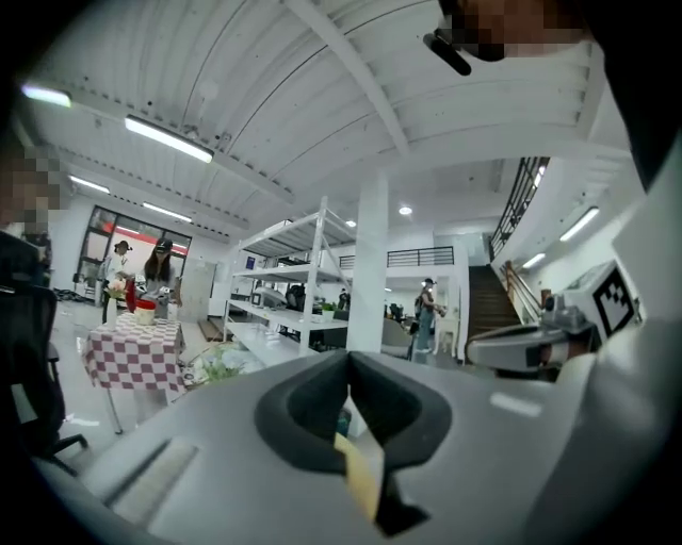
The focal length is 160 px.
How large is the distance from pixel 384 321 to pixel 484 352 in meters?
1.50

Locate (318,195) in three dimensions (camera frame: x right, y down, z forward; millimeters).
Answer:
(-412, -1105, 2151)

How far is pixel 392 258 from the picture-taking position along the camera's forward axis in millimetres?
7566

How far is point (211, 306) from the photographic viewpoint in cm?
404.3

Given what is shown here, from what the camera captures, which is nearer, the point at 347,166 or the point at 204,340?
the point at 347,166

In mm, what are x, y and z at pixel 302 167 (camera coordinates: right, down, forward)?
(-620, -1453, 1952)

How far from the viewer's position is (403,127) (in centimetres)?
121.9

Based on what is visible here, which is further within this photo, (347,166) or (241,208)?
(241,208)

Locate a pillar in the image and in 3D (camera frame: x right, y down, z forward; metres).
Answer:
(371, 266), at (0.214, -0.048, 1.388)

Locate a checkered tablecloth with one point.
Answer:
(132, 358)

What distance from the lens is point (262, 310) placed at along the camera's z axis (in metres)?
1.58

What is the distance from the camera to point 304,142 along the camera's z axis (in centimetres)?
153.4

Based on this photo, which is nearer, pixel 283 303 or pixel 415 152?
pixel 415 152

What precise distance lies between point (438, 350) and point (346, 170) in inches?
151.56

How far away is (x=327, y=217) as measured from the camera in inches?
50.81

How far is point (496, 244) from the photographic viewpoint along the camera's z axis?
4.64 m

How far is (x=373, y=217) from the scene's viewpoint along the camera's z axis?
1478 millimetres

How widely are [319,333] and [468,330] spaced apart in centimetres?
249.9

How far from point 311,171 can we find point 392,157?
44.83 inches
